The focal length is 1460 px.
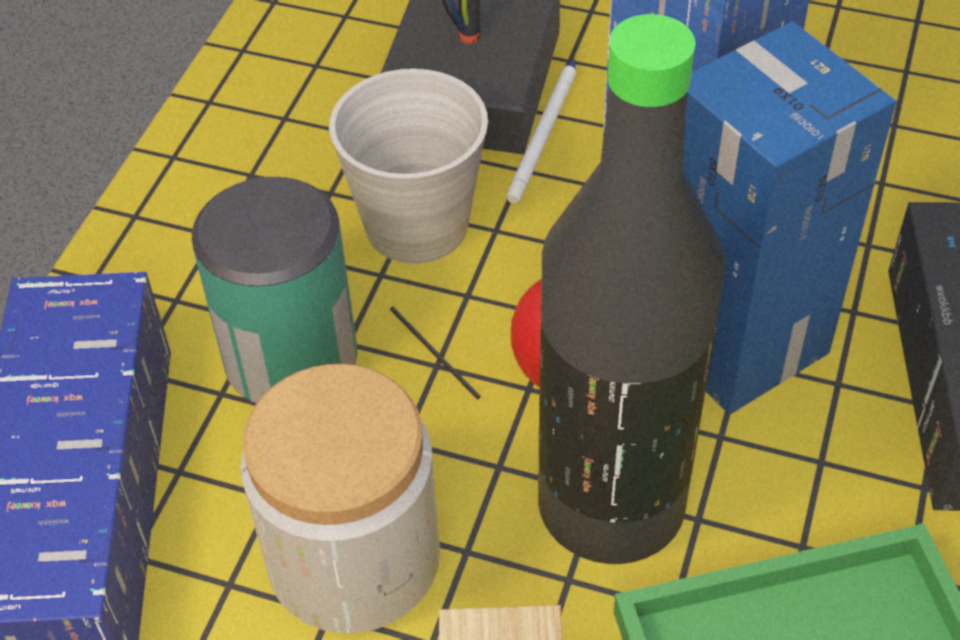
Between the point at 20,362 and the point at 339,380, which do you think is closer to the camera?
the point at 339,380

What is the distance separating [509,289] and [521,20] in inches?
7.69

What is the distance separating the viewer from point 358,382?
0.660 meters

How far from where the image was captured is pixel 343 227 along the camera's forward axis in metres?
0.874

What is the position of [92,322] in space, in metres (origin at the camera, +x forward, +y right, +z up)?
(0.740, -0.196, -0.001)

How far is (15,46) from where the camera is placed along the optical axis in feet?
7.078

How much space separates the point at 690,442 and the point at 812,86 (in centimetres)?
17.2

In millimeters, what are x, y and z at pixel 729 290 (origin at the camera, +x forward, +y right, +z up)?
(718, 123, 15)

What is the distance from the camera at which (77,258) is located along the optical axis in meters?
0.863

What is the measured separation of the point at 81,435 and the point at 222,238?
0.383ft

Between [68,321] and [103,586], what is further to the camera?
[68,321]

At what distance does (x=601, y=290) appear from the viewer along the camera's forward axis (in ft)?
1.893

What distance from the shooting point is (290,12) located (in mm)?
1002

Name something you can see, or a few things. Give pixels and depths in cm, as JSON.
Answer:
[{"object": "can", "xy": [274, 281], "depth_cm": 70.6}, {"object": "box", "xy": [781, 199], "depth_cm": 65.8}]

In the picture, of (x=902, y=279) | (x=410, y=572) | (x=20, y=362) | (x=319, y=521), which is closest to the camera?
(x=319, y=521)

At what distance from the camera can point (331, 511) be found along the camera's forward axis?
2.034 ft

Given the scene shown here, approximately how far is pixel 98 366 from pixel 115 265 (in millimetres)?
150

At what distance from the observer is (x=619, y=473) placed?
66.2 cm
